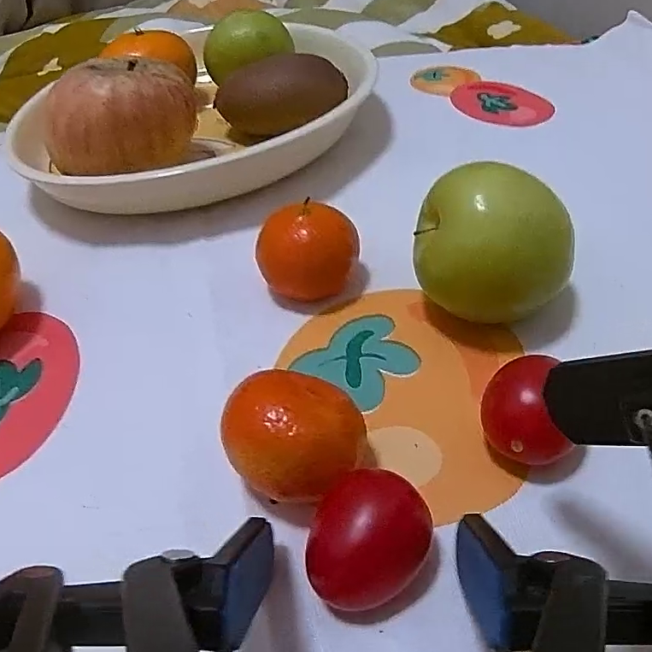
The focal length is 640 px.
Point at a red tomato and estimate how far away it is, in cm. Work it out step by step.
Location: (372, 525)
Endpoints: (315, 590), (416, 490)
Apparent size = sqrt((416 - 315)**2 + (590 - 490)**2) = 142 px
Real size ~ 3.3 cm
Distance from the camera = focal length * real size / apparent size = 640 * 3.3 / 142 = 14.9 cm
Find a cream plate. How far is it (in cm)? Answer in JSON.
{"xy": [230, 170], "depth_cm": 24.5}
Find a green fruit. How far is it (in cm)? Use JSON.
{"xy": [244, 35], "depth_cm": 31.2}
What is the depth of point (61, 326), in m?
0.23
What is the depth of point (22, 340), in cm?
22.7
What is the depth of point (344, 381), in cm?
20.9
